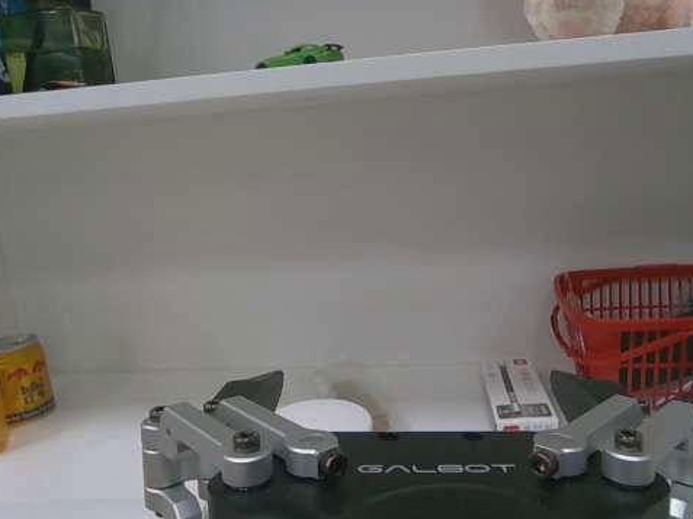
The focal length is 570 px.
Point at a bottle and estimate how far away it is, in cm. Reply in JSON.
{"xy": [55, 42], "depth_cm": 55.6}
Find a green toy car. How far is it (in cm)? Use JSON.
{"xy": [307, 53], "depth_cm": 48.2}
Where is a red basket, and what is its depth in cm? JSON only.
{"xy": [616, 323], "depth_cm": 49.2}
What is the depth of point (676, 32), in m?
0.385
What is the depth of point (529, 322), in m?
0.685
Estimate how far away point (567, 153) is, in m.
0.637
